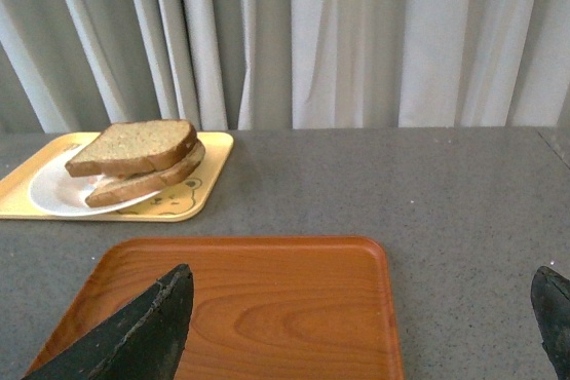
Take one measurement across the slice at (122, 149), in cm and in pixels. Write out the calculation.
Real size ≈ 15.2 cm
Endpoints: (78, 153), (194, 143)
Apparent size = sqrt((194 - 78)^2 + (153 - 143)^2) = 116 px
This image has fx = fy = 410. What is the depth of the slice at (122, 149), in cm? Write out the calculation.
Depth = focal length * real size / apparent size = 410 * 15.2 / 116 = 53.7 cm
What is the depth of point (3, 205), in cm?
54.4
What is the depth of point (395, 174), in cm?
59.1
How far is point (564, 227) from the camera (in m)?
0.49
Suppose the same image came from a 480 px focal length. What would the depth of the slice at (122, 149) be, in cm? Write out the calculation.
Depth = focal length * real size / apparent size = 480 * 15.2 / 116 = 62.9 cm
